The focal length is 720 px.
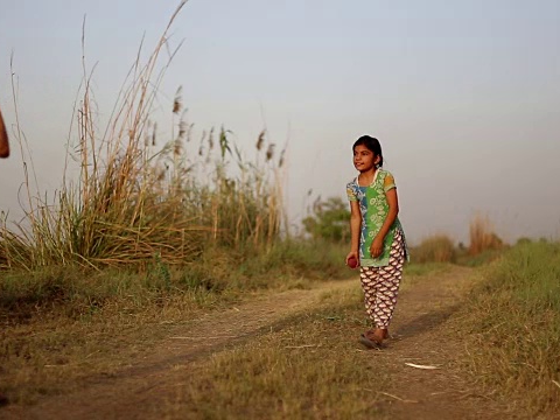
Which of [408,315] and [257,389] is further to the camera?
[408,315]

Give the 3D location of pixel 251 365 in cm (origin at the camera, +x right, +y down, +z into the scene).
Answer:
(-16, 85, 391)

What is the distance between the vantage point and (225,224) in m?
9.50

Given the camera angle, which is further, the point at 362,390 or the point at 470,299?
the point at 470,299

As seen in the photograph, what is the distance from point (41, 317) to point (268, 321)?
1.80 m

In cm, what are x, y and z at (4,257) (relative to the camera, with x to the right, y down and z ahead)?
(-268, 46, 685)

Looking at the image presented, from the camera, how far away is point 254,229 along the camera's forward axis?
9815mm

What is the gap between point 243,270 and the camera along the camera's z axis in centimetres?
829

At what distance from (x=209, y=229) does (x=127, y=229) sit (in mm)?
1483

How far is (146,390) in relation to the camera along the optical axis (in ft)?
11.9

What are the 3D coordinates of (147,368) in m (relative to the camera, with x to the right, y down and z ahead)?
(-0.78, 0.93, 4.17)

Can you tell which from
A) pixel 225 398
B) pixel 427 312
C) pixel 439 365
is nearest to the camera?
pixel 225 398

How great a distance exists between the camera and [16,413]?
10.4 feet

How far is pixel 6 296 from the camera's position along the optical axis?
18.5 feet

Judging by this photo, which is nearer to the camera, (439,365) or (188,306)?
(439,365)

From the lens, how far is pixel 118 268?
7007 mm

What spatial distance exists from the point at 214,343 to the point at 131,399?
153 centimetres

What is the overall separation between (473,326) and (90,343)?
278 centimetres

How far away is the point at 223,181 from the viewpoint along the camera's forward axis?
9897 millimetres

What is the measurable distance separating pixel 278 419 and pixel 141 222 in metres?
4.67

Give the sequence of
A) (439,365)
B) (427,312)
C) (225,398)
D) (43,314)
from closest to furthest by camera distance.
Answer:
(225,398)
(439,365)
(43,314)
(427,312)

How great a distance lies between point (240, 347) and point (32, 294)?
211cm

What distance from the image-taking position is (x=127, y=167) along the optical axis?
746 centimetres
